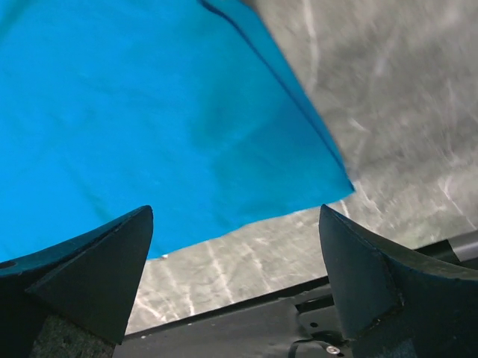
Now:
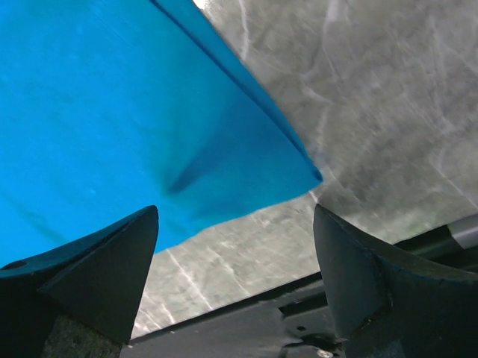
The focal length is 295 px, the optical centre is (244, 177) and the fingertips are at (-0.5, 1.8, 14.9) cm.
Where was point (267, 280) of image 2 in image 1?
[289, 277]
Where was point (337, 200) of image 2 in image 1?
[362, 209]
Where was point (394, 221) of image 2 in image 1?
[406, 232]
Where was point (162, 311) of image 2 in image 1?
[185, 301]
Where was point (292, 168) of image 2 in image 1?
[330, 179]
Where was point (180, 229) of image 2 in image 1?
[224, 223]
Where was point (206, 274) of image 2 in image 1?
[236, 268]
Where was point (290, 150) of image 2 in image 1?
[330, 163]
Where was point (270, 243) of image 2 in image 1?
[299, 243]
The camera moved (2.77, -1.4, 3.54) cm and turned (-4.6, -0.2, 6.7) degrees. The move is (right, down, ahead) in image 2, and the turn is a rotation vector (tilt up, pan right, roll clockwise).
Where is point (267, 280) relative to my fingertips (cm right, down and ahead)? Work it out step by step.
Same point in image 1: (289, 277)
Lens distortion: small
Without the rotation = (289, 277) rotated by (4.6, 0.2, -6.7) degrees = (299, 246)
Disparity in y = 246 - 280 = -34 px
Pixels from centre = 246 - 177 = 69 px
Depth = (focal length * move down - pixels from centre * move ahead) / disparity = (295 * (-1.4) - 69 * 3.54) / (-34) = (-413 - 244.26) / (-34) = -657.26 / (-34) = 19.3 cm
Right of the camera = (x - centre x) * depth / focal length = (267 - 244) * 19.3 / 295 = 1.5 cm
Down from the camera = (y - centre y) * depth / focal length = (280 - 177) * 19.3 / 295 = 6.7 cm
From the fingertips = (right, down, depth) - fingertips = (1.5, 6.7, 19.3) - (-0.5, 1.8, 14.9) = (2.0, 4.9, 4.4) cm
Between the fingers? no
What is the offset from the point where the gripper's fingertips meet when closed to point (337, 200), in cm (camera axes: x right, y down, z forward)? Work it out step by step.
Same point in image 1: (362, 209)
Lens distortion: small
Without the rotation = (362, 209) rotated by (4.6, 0.2, -6.7) degrees = (364, 171)
Disparity in y = 171 - 200 = -29 px
Pixels from centre = 171 - 177 = -6 px
Depth = (focal length * move down - pixels from centre * move ahead) / disparity = (295 * (-1.4) - (-6) * 3.54) / (-29) = (-413 - (-21.24)) / (-29) = -391.76 / (-29) = 13.5 cm
Right of the camera = (x - centre x) * depth / focal length = (337 - 244) * 13.5 / 295 = 4.3 cm
Down from the camera = (y - centre y) * depth / focal length = (200 - 177) * 13.5 / 295 = 1.1 cm
From the fingertips = (right, down, depth) - fingertips = (4.3, 1.1, 13.5) - (-0.5, 1.8, 14.9) = (4.8, -0.7, -1.4) cm
Between the fingers? maybe
